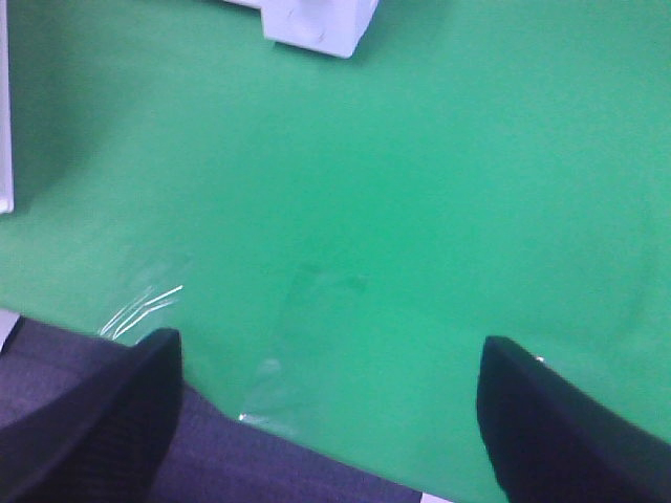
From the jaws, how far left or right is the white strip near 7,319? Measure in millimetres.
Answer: Left 258 mm
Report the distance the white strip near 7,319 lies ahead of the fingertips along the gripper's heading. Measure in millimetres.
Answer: 278 mm
